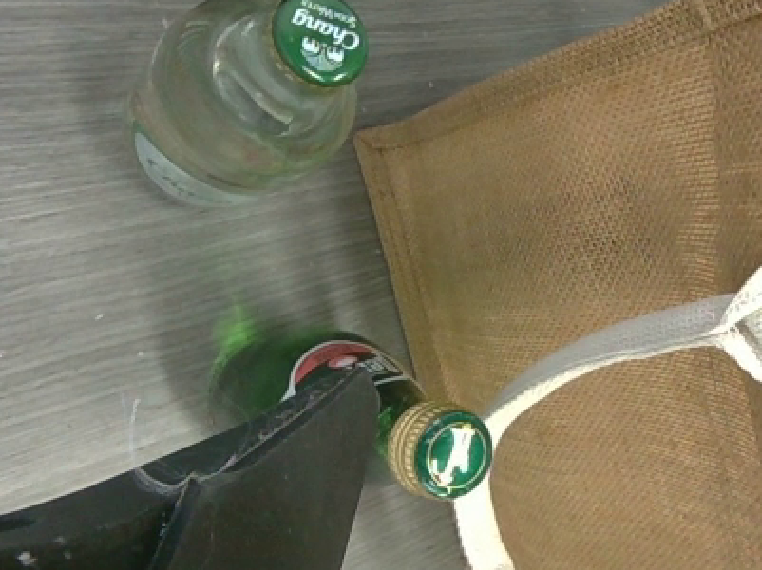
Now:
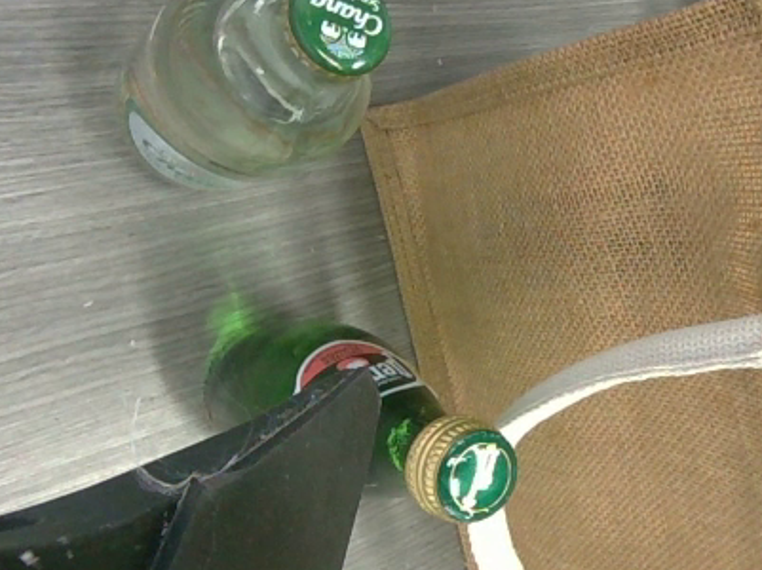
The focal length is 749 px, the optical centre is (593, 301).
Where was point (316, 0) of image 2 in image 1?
[297, 19]
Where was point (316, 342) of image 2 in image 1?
[310, 344]
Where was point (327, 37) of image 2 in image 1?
[308, 52]
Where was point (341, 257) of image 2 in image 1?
[338, 271]
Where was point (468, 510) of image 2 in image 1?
[445, 486]
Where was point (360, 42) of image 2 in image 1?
[338, 56]
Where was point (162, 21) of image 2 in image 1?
[162, 47]
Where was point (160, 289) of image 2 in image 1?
[166, 303]
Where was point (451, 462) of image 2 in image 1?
[428, 440]
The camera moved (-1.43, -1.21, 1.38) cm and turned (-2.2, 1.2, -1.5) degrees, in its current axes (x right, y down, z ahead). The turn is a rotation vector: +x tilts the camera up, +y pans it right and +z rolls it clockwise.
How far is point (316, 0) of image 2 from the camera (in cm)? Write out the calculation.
Same point in image 1: (297, 19)
Lens distortion: small
With the camera's turn undone = (297, 19) rotated by (2.2, -1.2, 1.5) degrees = (282, -25)
Disparity in x = 282 - 316 = -34 px
Pixels from centre = 282 - 593 = -311 px
Depth = (focal length · move right - pixels from centre · move ahead) / disparity = (749 · (-1.43) - (-311) · 1.38) / (-34) = (-1071.07 - (-429.18)) / (-34) = -641.89 / (-34) = 18.9 cm
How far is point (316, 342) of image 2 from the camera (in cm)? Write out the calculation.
Same point in image 1: (310, 344)
Lens distortion: small
With the camera's turn undone = (310, 344) rotated by (2.2, -1.2, 1.5) degrees = (292, 308)
Disparity in y = 308 - 342 = -34 px
Pixels from centre = 308 - 301 = 7 px
Depth = (focal length · move down - pixels from centre · move ahead) / disparity = (749 · (-1.21) - 7 · 1.38) / (-34) = (-906.29 - 9.66) / (-34) = -915.95 / (-34) = 26.9 cm
